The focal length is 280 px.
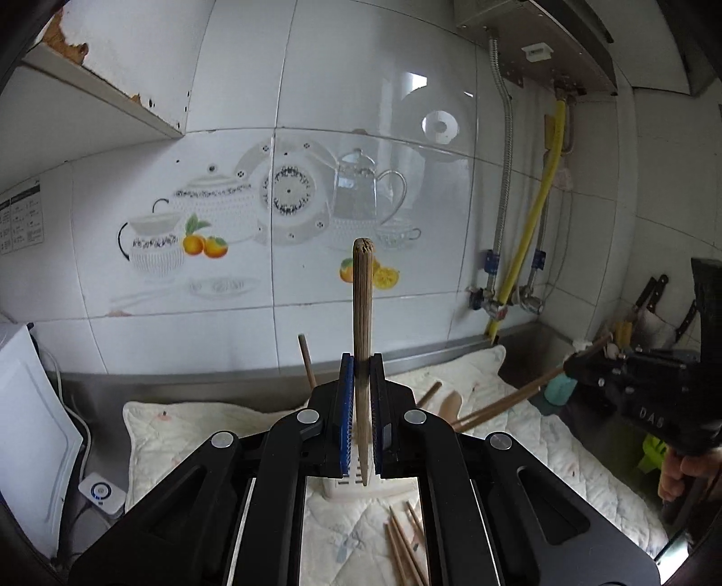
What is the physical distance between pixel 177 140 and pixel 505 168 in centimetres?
50.0

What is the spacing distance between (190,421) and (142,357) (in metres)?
0.131

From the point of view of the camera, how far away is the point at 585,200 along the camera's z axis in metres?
0.483

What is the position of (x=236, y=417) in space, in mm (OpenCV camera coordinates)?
(-208, 206, 386)

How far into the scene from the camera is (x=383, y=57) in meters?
0.308

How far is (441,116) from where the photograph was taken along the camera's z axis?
0.374 meters

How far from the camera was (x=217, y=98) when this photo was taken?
10.19 inches

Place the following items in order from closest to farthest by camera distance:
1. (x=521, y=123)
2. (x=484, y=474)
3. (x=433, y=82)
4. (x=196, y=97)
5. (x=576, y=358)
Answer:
1. (x=484, y=474)
2. (x=576, y=358)
3. (x=196, y=97)
4. (x=433, y=82)
5. (x=521, y=123)

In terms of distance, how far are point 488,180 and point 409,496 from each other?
546mm

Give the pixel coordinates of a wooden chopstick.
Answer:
(363, 293)

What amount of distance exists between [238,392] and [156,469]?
0.693 ft

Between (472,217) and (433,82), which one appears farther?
(472,217)

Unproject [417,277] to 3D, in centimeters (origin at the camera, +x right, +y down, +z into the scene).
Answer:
(9.1, -2.3, 46.5)

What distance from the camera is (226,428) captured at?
1.257 ft

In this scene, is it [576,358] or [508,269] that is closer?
[576,358]

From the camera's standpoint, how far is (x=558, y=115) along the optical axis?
345mm

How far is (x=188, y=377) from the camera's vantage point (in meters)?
0.367

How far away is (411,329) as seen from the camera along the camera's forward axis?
50.1 centimetres
